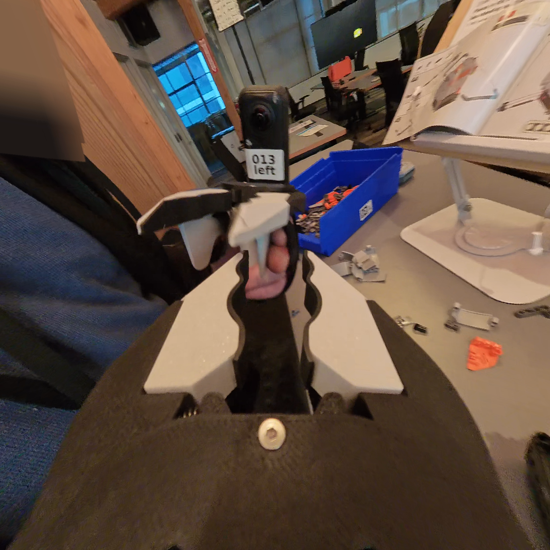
How distant is the blue parts bin at (x=351, y=196) from the white stand at (x=482, y=253)?
Answer: About 9.0 in.
How far is the spot at pixel (x=484, y=344) from where the picture was taken?
Answer: About 10.6 in.
Which has the larger depth value, the spot at pixel (x=364, y=185) or the white stand at (x=482, y=253)?
Answer: The spot at pixel (x=364, y=185).
how far away is the open instruction booklet at (x=464, y=86) from the camera in this shot
Answer: About 10.9 in.
how far the open instruction booklet at (x=464, y=86) from the spot at pixel (x=360, y=20)
Answer: About 264.4 in.
Camera-to-blue parts bin at (x=351, y=196) range?
Answer: About 17.7 in.
depth of the spot at pixel (x=360, y=20)
Answer: About 182.6 in.
